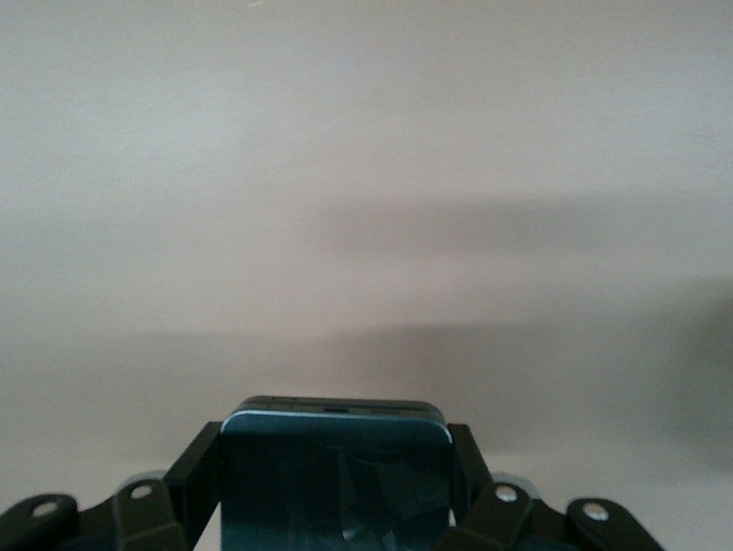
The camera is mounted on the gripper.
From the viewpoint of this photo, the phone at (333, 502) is 5.2 in away.
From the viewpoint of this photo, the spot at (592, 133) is 9.8 in away.
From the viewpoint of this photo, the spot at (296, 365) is 11.1 in away.
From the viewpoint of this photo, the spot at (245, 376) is 11.2 in away.
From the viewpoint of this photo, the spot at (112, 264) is 10.6 in away.
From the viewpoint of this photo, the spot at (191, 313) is 10.9 in away.
